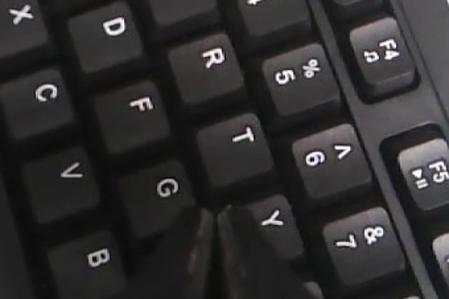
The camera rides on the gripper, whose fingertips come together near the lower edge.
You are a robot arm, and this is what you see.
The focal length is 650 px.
- fingertip-to-keyboard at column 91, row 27 distance: 6.4 cm
